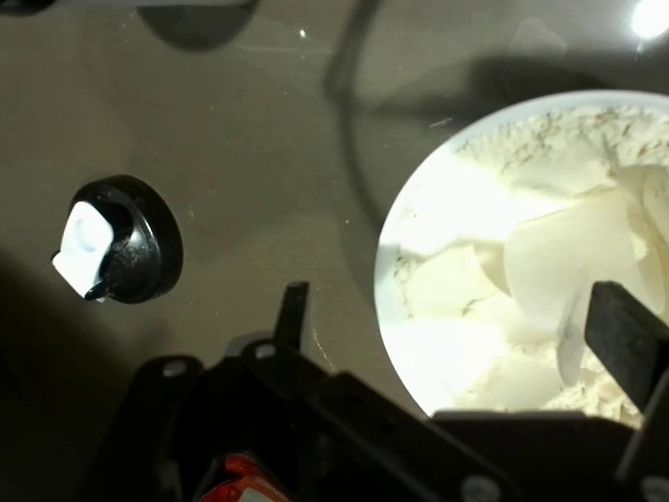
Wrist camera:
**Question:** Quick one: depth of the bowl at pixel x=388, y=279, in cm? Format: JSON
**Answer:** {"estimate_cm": 21.6}

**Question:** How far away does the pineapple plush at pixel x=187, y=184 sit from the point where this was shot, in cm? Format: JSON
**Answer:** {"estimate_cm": null}

